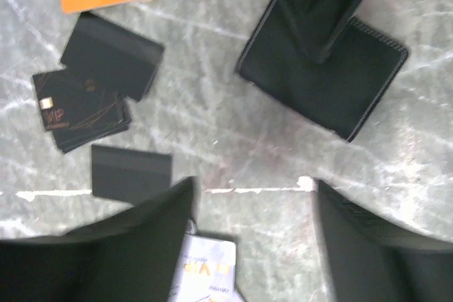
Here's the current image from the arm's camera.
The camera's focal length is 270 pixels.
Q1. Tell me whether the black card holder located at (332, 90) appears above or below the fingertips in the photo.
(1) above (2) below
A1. 1

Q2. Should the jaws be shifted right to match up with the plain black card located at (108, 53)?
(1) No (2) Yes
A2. 1

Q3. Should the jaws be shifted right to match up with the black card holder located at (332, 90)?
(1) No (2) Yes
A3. 2

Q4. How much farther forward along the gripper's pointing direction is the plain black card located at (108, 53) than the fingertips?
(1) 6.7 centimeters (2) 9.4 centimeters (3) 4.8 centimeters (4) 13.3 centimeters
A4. 4

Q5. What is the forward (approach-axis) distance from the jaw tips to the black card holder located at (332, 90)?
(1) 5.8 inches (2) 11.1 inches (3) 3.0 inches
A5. 3

